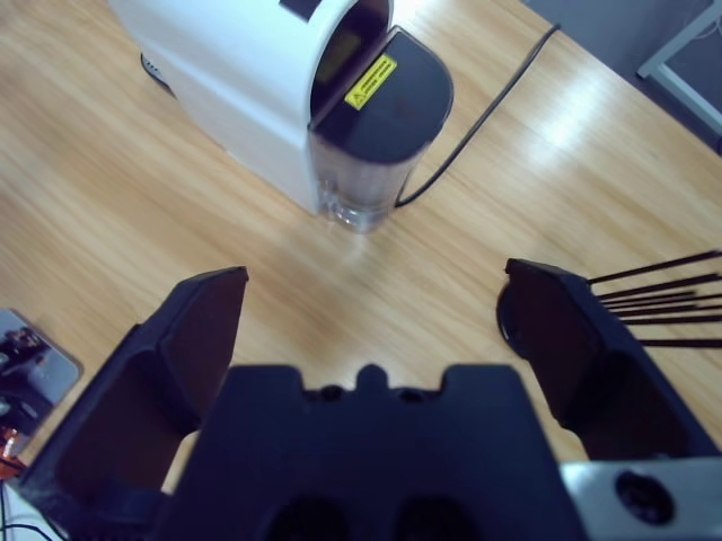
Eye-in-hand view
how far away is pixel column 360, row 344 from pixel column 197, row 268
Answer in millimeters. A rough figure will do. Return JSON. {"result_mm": 194}
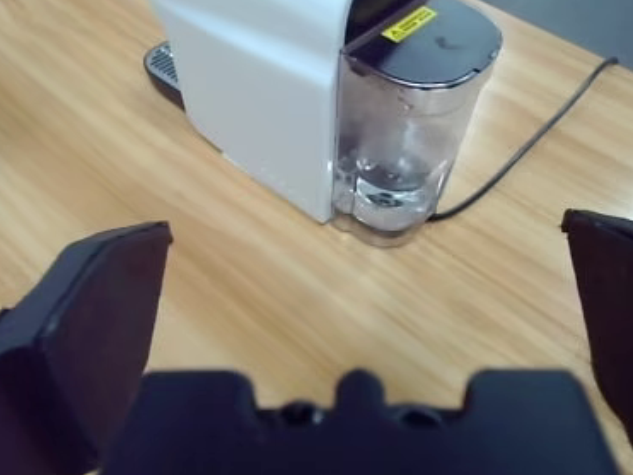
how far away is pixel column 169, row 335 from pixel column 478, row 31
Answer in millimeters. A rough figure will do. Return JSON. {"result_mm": 293}
